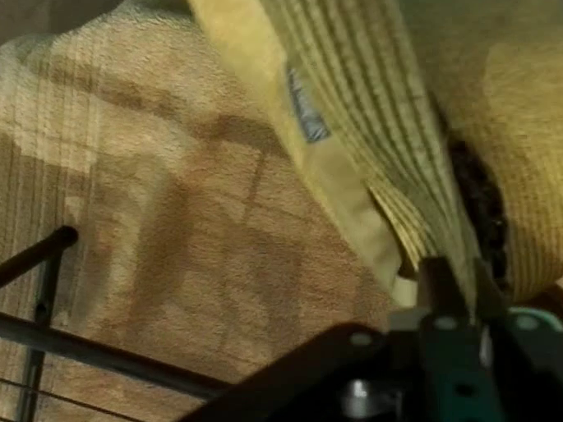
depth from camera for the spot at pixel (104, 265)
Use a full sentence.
The distance from the camera to the spot at pixel (104, 265) is 51.6 centimeters.
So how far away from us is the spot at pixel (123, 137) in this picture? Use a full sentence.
The distance between the lens and the spot at pixel (123, 137) is 48.2 centimeters.
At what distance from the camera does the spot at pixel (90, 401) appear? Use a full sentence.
The camera is separated from the spot at pixel (90, 401) by 55.2 centimeters.
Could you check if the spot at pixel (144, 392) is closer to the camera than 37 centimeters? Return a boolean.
False
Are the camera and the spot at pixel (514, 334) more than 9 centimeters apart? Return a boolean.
True
